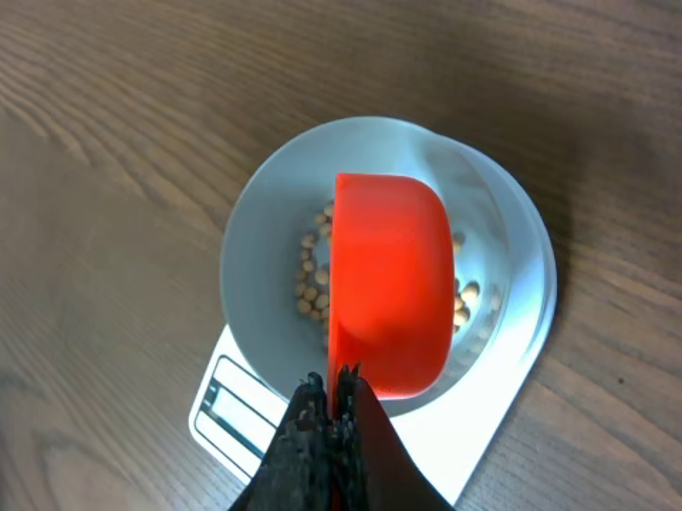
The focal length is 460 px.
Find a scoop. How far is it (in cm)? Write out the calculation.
Pixel: (391, 250)
Endpoints: (388, 398), (395, 177)
Span in pixels = sqrt((395 - 388)^2 + (398 - 177)^2) = 221 px
Actual span: about 5.7 cm
Depth = focal length * actual span / span in pixels = 460 * 5.7 / 221 = 11.9 cm
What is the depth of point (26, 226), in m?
0.402
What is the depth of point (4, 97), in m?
0.436
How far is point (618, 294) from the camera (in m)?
0.212
